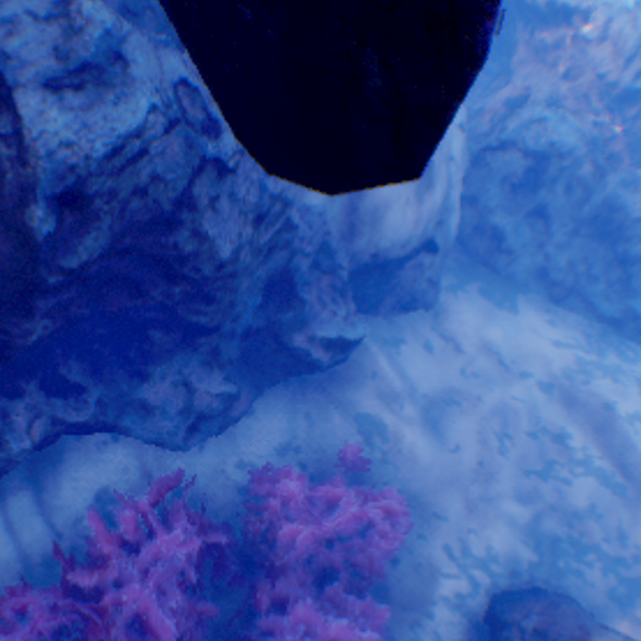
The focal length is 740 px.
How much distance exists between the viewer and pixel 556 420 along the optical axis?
987 cm

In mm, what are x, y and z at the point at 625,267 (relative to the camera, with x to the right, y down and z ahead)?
(4165, -621, 11584)

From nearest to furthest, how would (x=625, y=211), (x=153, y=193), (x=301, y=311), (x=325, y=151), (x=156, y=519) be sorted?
(x=325, y=151) → (x=153, y=193) → (x=156, y=519) → (x=301, y=311) → (x=625, y=211)

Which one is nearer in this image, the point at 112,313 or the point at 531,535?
the point at 112,313

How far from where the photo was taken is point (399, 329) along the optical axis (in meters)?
9.82

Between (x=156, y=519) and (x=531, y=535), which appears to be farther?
(x=531, y=535)

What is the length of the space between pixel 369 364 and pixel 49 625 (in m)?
5.02

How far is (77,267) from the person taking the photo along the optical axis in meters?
5.13

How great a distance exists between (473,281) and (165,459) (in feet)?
17.7

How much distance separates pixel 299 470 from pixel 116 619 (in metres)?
2.47

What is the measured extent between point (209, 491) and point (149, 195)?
3.47 meters

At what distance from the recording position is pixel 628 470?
9.75m

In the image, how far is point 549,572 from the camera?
869cm

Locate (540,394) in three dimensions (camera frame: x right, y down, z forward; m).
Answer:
(2.71, 1.02, 10.02)

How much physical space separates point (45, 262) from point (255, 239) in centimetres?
212

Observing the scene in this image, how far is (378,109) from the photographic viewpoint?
2508 millimetres

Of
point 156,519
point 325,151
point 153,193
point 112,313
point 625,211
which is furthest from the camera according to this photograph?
point 625,211

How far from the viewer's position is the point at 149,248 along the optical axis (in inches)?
226

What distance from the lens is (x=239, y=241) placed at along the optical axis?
6.18 meters

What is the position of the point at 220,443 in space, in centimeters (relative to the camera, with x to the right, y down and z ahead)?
(-110, 135, 789)

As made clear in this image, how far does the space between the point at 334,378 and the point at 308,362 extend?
0.80 meters

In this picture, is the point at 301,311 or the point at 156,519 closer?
the point at 156,519

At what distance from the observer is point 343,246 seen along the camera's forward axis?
841 centimetres
